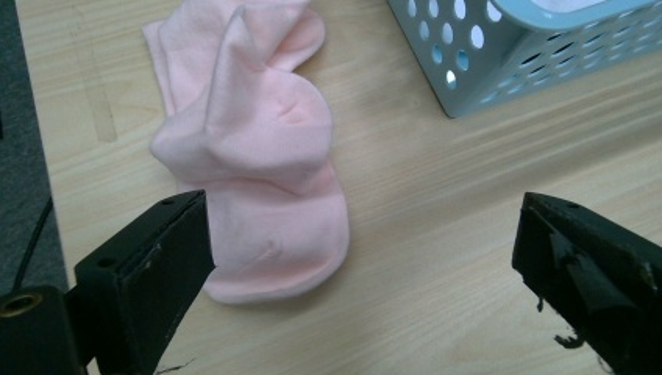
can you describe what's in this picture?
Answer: a wooden-looking tabletop is seen from above, with soft pink fabric that looks like socks lying on it. a light blue plastic basket with holes in its sides sits at the top right. two black gripper fingers reach in from the lower left and right.
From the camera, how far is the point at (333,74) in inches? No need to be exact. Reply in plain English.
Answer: Estimated at 7 in.
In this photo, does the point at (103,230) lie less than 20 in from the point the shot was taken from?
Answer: yes
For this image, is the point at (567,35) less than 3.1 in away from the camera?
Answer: no
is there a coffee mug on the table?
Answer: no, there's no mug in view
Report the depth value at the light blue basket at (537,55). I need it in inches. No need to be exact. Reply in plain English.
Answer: Roughly 5 in from the viewpoint.
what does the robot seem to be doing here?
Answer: probably picking up or tidying laundry
